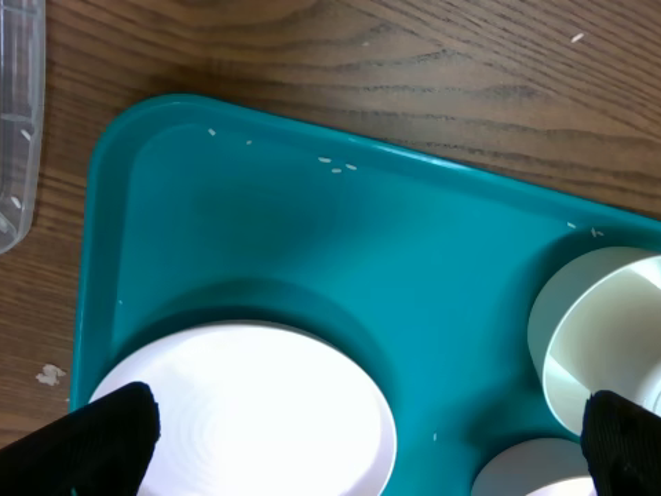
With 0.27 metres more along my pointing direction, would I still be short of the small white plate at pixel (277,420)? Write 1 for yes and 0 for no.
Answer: 0
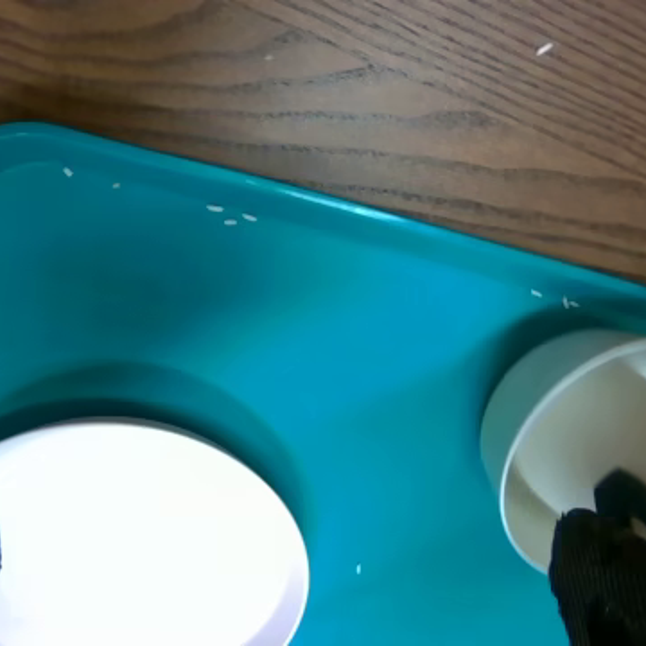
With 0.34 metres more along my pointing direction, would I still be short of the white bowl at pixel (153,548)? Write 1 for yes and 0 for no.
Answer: 0
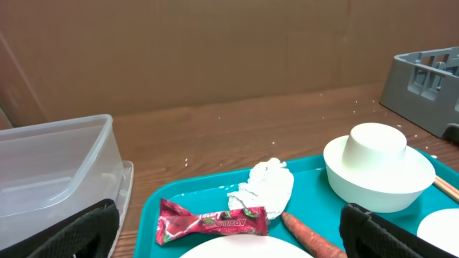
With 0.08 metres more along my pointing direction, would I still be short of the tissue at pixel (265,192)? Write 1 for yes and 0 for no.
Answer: 1
